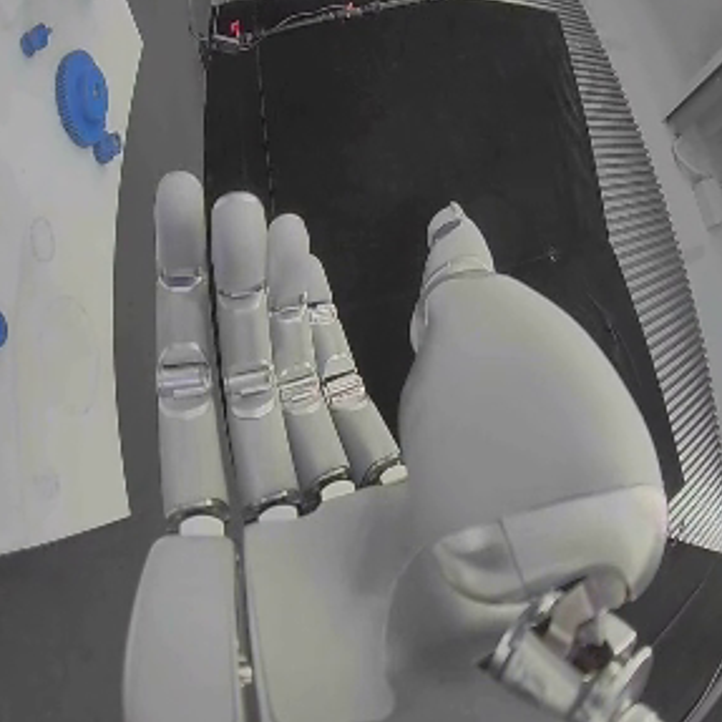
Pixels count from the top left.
Prompt: Looking at this photo, what's the depth of the spot at pixel (562,86)? Use a full sentence.
Response: The z-distance from the camera to the spot at pixel (562,86) is 980 millimetres.

Prompt: Quick one: depth of the spot at pixel (685,21)? Use a full sentence.
Response: From the viewpoint of this photo, the spot at pixel (685,21) is 1102 millimetres away.

Prompt: Depth of the spot at pixel (662,340) minus depth of the spot at pixel (122,262)? Use a full sentence.
Response: The difference in camera distance, the spot at pixel (662,340) minus the spot at pixel (122,262), is 810 millimetres.

Prompt: Is it the spot at pixel (599,84) or the spot at pixel (285,64) that's farther from the camera? Use a full sentence.
Response: Looking at the spot at pixel (599,84) and the spot at pixel (285,64), the one further back is the spot at pixel (599,84).

Prompt: The spot at pixel (592,220) is how far from the camera? Use a full sentence.
Response: The photo places the spot at pixel (592,220) at a depth of 1038 millimetres.

